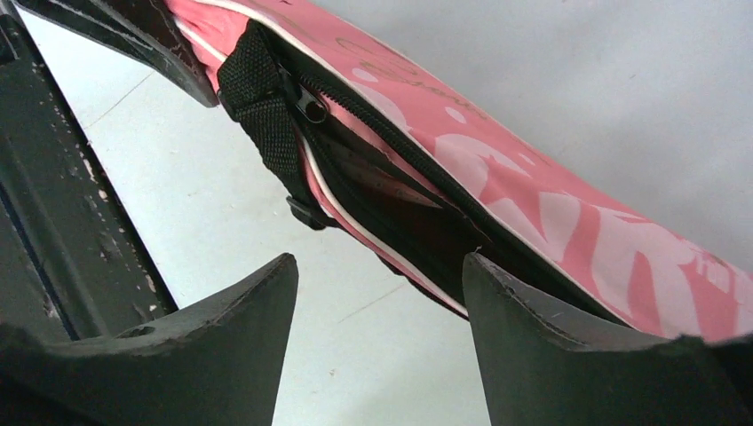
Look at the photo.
Query: Which side edge of the image, left or right, would the black strap seen at 252,95 reach first if pushed sideways along the shortest route out?
Result: left
Query: A crop window starts centred on the image; to bring it closer to the black strap seen at 252,95, should it slide right or left?
Result: left
